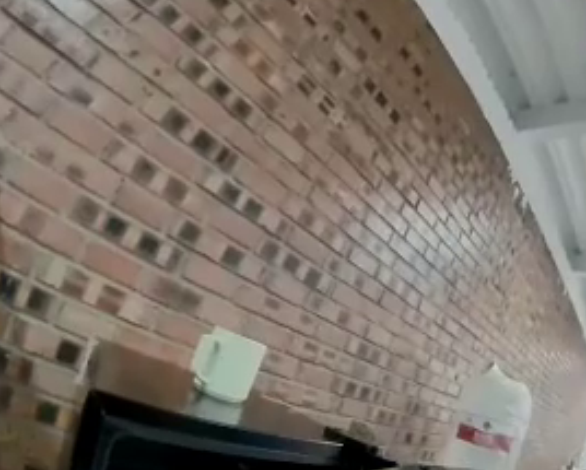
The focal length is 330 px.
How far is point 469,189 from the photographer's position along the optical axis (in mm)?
1262

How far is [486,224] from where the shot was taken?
134.1cm

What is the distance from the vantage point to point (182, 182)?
2.364 feet

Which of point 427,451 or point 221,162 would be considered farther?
point 427,451

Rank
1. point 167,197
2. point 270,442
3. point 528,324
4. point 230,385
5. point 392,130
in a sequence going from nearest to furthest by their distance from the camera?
point 270,442 < point 230,385 < point 167,197 < point 392,130 < point 528,324

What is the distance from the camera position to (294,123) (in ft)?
2.822

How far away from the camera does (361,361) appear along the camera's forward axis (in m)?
0.930

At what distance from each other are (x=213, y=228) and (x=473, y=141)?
1.145 meters

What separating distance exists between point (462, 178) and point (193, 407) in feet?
4.158

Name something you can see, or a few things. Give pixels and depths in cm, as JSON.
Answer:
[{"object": "mug", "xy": [228, 366], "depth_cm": 47.7}]

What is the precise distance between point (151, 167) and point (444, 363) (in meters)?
1.173

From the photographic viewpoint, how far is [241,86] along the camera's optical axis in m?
0.793

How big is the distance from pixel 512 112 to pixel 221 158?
1761 millimetres

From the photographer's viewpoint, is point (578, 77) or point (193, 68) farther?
point (578, 77)

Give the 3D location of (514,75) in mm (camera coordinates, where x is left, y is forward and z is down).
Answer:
(-1104, 1493, -941)

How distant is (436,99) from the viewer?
3.815ft

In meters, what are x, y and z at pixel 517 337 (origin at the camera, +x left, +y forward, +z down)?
(-1.261, 1.525, 0.563)

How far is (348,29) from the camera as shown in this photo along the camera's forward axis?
0.956m
